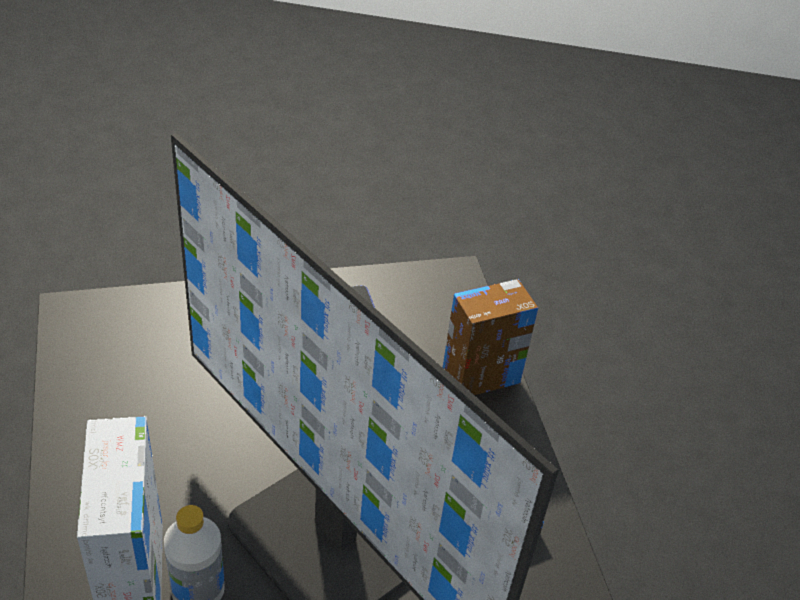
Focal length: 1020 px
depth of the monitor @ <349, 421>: 1.09 metres
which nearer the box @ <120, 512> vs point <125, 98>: the box @ <120, 512>
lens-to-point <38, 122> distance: 3.17 metres
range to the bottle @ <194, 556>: 1.15 metres
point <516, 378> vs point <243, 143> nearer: point <516, 378>
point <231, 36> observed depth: 3.62 metres
